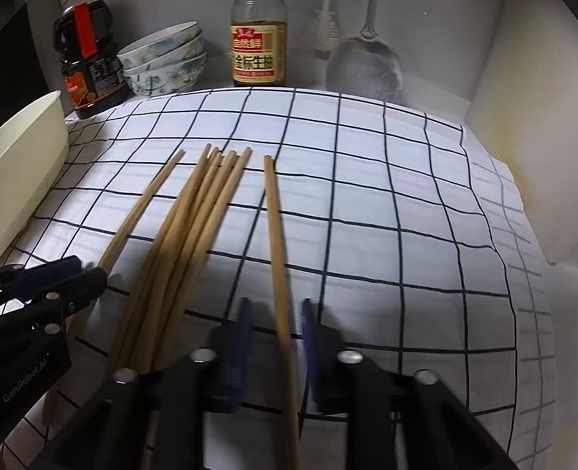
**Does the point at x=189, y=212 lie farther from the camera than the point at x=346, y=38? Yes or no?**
No.

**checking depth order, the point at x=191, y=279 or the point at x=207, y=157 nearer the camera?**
In the depth comparison of the point at x=191, y=279 and the point at x=207, y=157, the closer one is the point at x=191, y=279.

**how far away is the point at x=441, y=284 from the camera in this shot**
The distance between the camera and the point at x=441, y=284 comes out to 13.8cm.

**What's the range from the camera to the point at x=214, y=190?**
The depth at the point at x=214, y=190 is 17.5cm.

